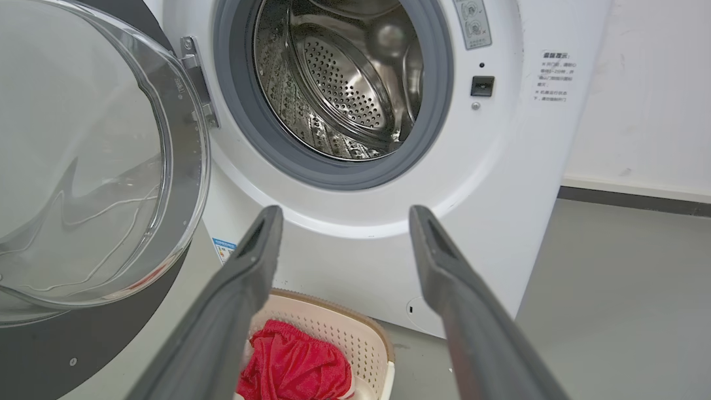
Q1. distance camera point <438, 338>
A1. 64.3 cm

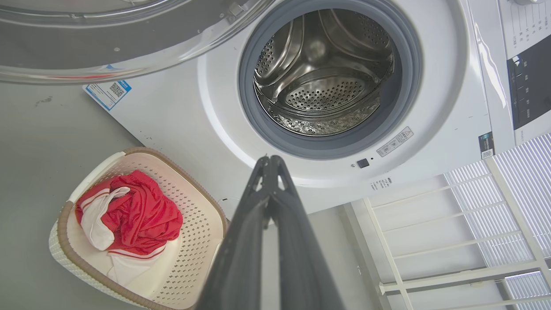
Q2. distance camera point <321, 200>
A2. 59.6 cm

